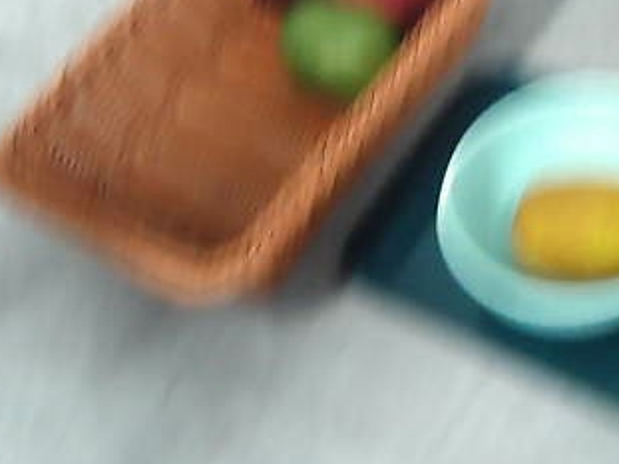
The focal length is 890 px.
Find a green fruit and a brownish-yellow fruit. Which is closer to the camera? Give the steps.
Green fruit: pixel (339, 42), depth ~ 47.7 cm
Brownish-yellow fruit: pixel (578, 228), depth ~ 40.4 cm
Depths: 40.4 < 47.7
Closer to the camera: brownish-yellow fruit
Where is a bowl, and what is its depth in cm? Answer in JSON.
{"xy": [582, 126], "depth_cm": 43.3}
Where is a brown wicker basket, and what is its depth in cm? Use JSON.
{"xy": [174, 146], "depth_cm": 53.6}
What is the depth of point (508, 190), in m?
0.447
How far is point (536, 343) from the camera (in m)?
0.431
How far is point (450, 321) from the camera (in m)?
0.448
